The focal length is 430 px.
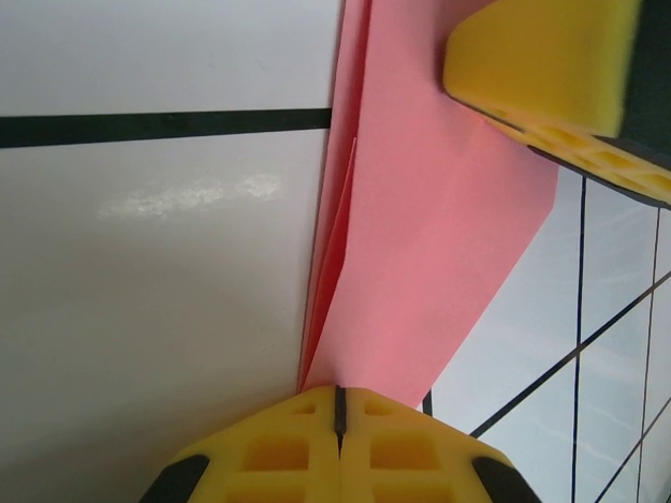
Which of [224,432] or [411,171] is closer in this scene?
[224,432]

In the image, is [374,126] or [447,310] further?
[447,310]

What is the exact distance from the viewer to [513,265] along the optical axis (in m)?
0.14

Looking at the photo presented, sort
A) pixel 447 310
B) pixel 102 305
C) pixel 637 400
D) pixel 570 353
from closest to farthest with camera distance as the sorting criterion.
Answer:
pixel 102 305, pixel 447 310, pixel 570 353, pixel 637 400

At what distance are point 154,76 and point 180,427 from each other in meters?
0.06

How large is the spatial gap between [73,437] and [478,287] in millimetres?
106

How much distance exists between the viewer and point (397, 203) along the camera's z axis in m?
0.10

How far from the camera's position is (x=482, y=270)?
0.421 feet

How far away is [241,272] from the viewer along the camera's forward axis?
0.08 meters

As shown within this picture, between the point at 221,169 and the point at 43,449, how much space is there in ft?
0.17

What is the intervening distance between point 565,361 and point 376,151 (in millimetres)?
137

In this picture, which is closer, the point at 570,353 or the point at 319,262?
the point at 319,262

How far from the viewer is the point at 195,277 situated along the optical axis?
7.3 cm

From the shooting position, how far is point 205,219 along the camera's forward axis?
7.3cm

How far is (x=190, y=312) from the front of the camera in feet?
0.24

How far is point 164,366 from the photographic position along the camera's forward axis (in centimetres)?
7.2

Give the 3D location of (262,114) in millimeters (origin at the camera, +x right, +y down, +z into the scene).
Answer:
(-13, -25, 78)

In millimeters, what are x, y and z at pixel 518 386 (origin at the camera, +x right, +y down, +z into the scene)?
(66, 49, 152)

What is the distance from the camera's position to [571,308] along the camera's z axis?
0.17 m

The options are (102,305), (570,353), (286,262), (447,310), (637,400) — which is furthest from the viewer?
(637,400)

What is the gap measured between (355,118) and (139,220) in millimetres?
49

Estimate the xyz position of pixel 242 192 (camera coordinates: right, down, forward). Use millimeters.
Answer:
(-17, -11, 77)
